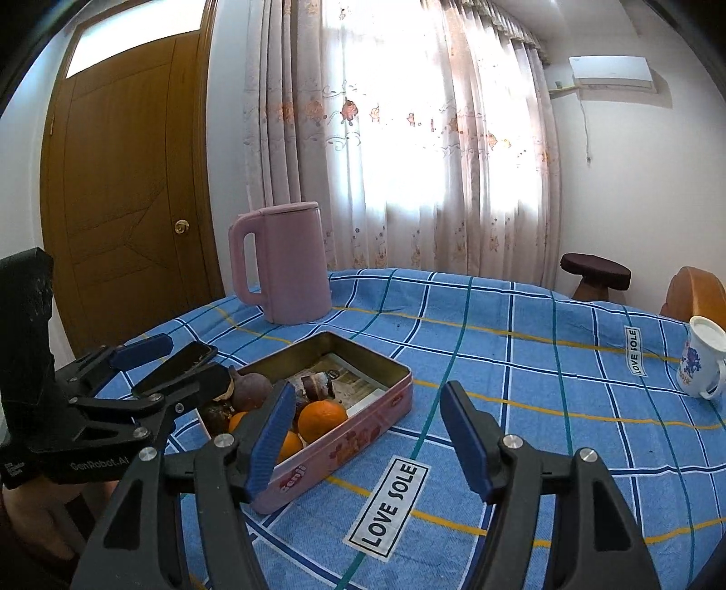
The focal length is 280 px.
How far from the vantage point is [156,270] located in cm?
87.1

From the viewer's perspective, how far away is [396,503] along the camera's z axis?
0.598 ft

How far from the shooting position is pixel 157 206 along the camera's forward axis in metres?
0.803

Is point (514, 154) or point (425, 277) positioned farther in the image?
point (514, 154)

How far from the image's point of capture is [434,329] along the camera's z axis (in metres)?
0.445

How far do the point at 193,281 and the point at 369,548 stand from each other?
3.776ft

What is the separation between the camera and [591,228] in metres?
1.752

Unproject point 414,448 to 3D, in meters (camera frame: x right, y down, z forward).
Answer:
(0.045, 0.126, 0.235)

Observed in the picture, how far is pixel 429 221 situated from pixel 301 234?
41.80 inches

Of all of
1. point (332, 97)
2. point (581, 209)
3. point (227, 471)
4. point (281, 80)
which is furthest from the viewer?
point (581, 209)

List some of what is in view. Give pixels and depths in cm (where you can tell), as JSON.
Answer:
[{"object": "pink metal tin", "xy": [363, 435], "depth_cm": 23.4}, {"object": "pink kettle", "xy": [283, 263], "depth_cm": 46.7}, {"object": "purple fruit", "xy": [252, 389], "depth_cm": 26.2}, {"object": "black phone", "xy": [181, 366], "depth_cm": 36.4}, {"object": "stool", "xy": [595, 274], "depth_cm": 145.1}, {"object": "white mug", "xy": [703, 358]}]

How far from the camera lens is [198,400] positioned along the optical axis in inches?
4.54

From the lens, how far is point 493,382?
31.0 cm

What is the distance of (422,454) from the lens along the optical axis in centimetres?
22.8

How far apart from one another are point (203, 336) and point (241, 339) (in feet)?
0.282

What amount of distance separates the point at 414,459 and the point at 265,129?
43.79 inches

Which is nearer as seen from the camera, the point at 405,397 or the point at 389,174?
the point at 405,397

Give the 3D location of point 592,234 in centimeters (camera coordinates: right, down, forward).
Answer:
(197.1, -67.5, 175.2)
